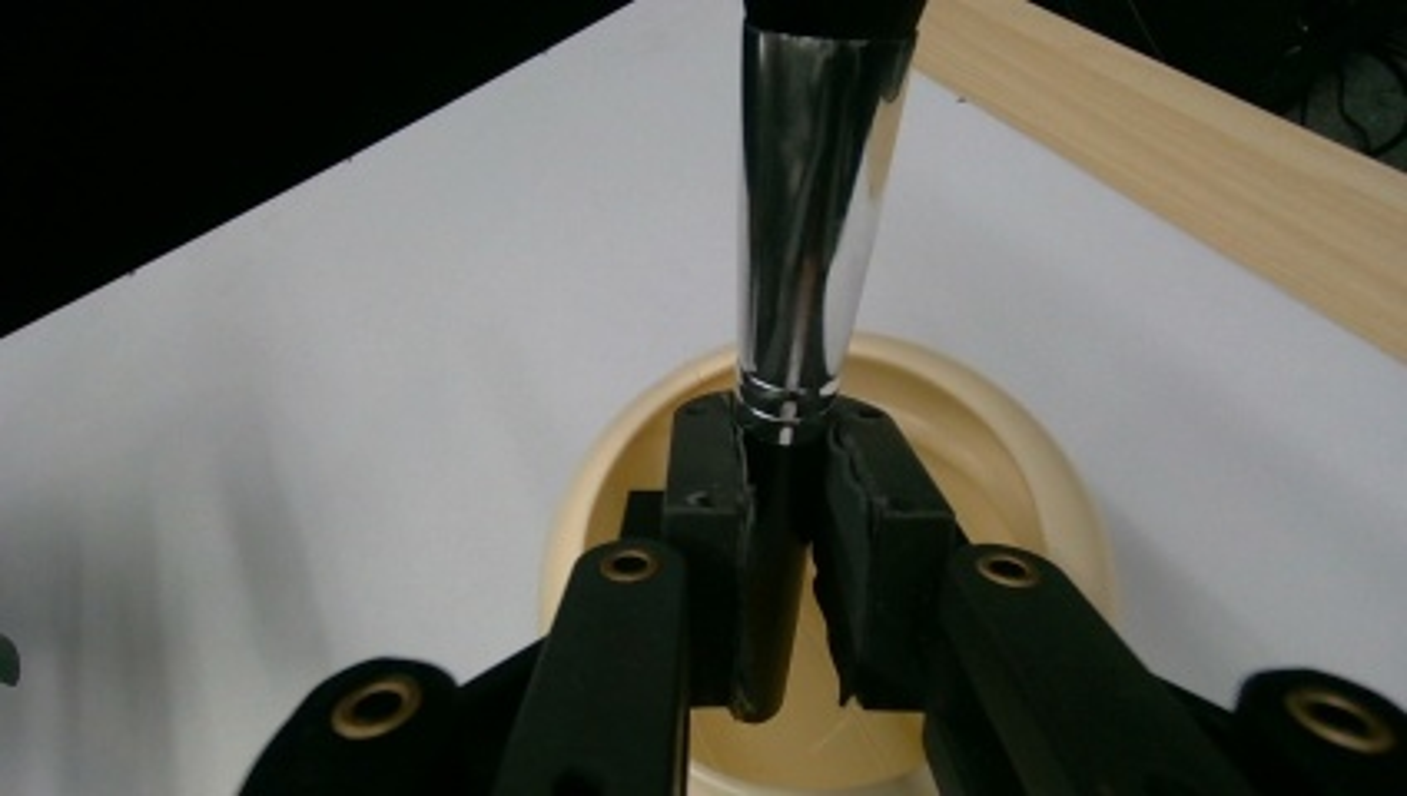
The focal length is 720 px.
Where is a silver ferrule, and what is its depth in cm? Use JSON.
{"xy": [824, 84], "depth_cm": 6.3}
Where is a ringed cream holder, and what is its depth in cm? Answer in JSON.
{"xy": [1017, 485], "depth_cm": 13.1}
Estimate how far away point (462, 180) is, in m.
0.367
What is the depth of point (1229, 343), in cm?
23.5
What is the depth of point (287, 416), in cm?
30.6
